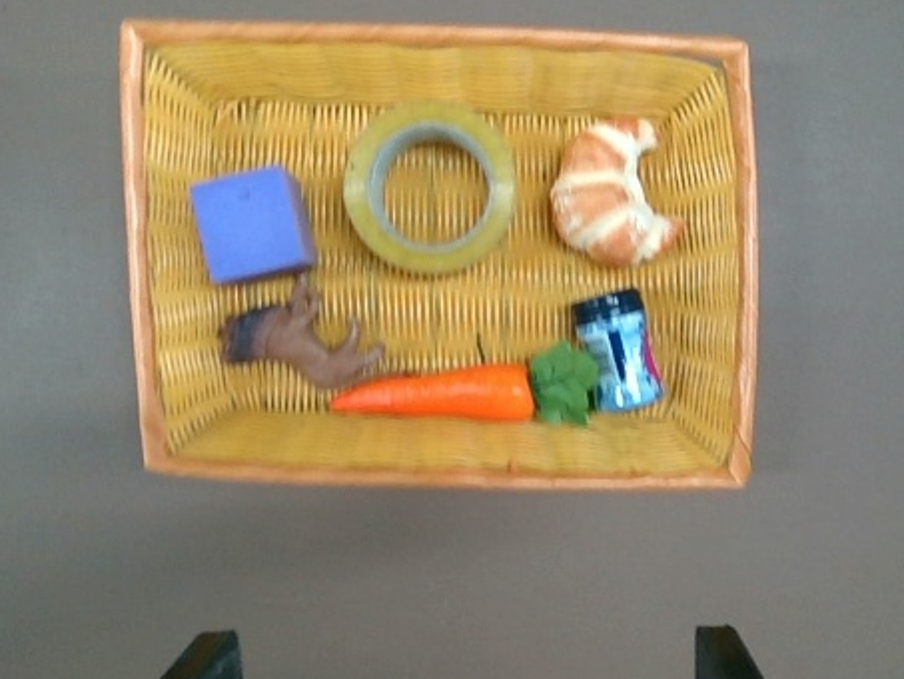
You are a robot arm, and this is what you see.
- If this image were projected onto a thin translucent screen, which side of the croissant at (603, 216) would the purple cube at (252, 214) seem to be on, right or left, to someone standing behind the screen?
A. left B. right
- B.
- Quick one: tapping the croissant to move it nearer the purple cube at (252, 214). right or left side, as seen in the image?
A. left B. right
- B.
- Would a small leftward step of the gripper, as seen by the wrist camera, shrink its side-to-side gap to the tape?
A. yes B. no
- A.
